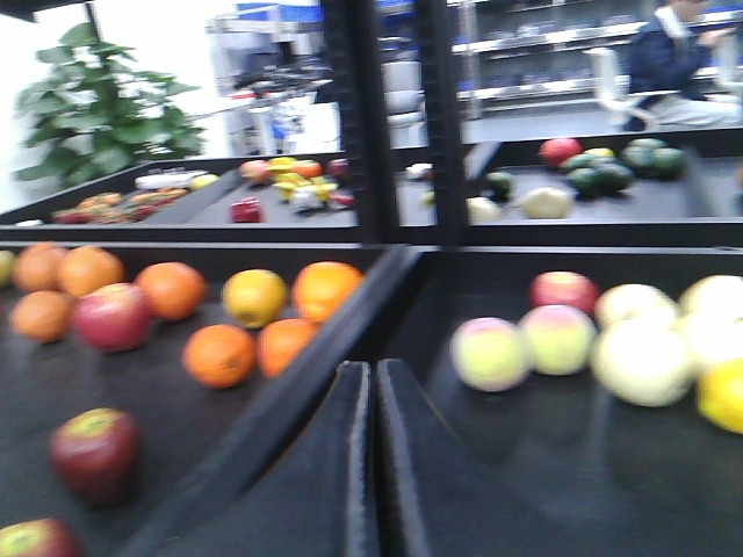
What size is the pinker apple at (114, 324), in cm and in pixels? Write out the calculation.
Real span ≈ 9.3 cm
Edges: (101, 288), (124, 351)
Span in the image = sqrt((124 - 101)^2 + (351 - 288)^2) = 67 px
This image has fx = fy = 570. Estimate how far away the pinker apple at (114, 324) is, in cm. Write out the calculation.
Depth = focal length * real span / span in the image = 570 * 9.3 / 67 = 79.1 cm
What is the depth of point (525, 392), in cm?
61.0
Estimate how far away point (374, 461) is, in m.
0.111
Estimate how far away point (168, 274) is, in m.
0.865
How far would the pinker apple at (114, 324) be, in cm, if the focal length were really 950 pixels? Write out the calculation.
Depth = focal length * real span / span in the image = 950 * 9.3 / 67 = 131.9 cm
